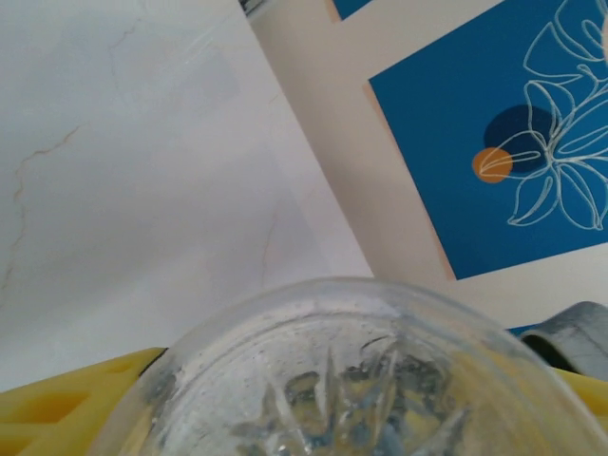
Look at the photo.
depth margin pixel column 458, row 125 over pixel column 211, row 104: 15.2 cm
direct distance pixel column 93, row 186–pixel column 524, row 182: 63.1 cm
pixel column 572, row 210 ↔ pixel column 211, row 104 distance: 58.9 cm
